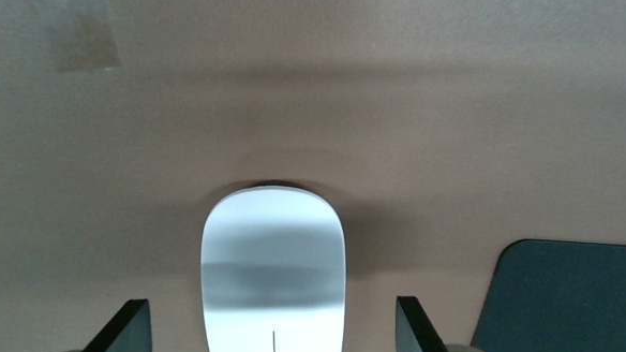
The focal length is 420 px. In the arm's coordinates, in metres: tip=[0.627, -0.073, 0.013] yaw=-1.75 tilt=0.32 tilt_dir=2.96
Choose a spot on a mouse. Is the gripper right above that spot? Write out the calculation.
Mouse: pixel (272, 248)
Going straight down, the gripper lands at: (276, 286)
Gap right in the picture ≈ 0.000 m
Gap up in the picture ≈ 0.017 m
Picture right, in the arm's axes = (cos(yaw), sin(yaw)) = (cos(-1.75), sin(-1.75)) = (-0.178, -0.984)
Picture up, in the arm's axes = (-sin(yaw), cos(yaw)) = (0.984, -0.178)
Move = gap right × picture right + gap up × picture up = 0.000 × (-0.178, -0.984) + 0.017 × (0.984, -0.178) = (0.017, -0.003) m
Goal = tip + move = (0.627, -0.073) + (0.017, -0.003) = (0.644, -0.076) m
Distance to move = √(0.017² + (-0.003)²) = 0.017 m
Lined up (within 0.02 m)? 0.017 < 0.02, so yes
